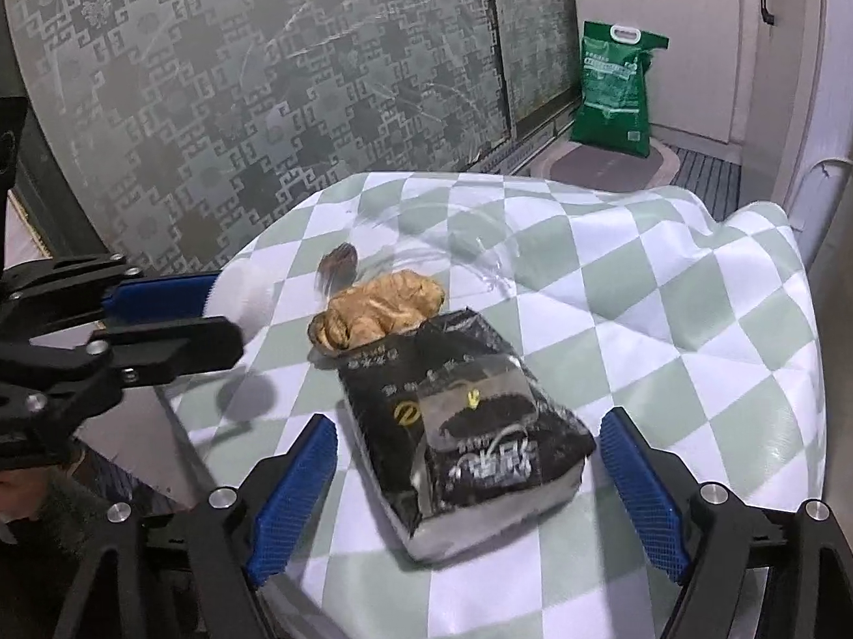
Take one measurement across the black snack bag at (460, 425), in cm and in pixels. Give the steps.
Physical span ≈ 5.0 cm
Opposite edges: (370, 470), (540, 386)
Span in the image = sqrt((540 - 370)^2 + (470 - 386)^2) = 190 px
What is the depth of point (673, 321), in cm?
13.8
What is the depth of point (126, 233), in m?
0.350
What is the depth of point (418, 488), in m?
0.087
